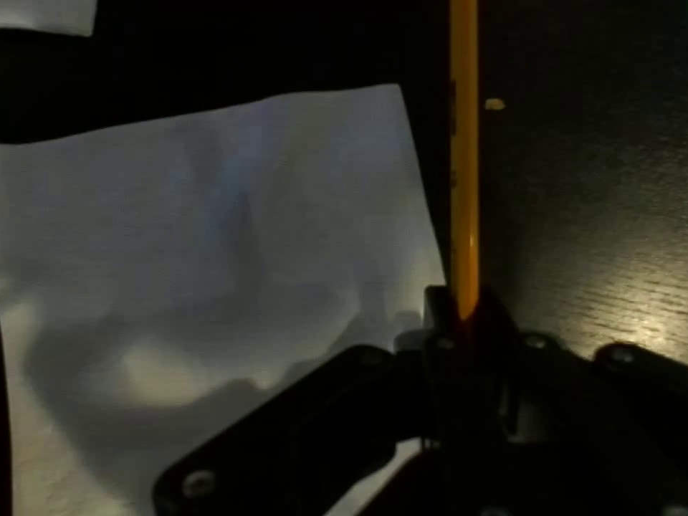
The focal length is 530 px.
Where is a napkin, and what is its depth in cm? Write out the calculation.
Location: (214, 221)
Endpoints: (2, 342), (441, 266)
Span in pixels = sqrt((441 - 2)^2 + (342 - 266)^2) = 446 px
Physical span: about 16.4 cm
Depth = focal length * physical span / span in pixels = 530 * 16.4 / 446 = 19.5 cm
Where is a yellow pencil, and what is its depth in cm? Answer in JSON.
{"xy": [464, 179], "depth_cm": 15.0}
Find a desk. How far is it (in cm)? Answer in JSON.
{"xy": [659, 187], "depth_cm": 20.6}
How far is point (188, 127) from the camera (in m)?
0.213
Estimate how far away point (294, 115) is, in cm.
21.4
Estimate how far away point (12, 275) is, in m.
0.198
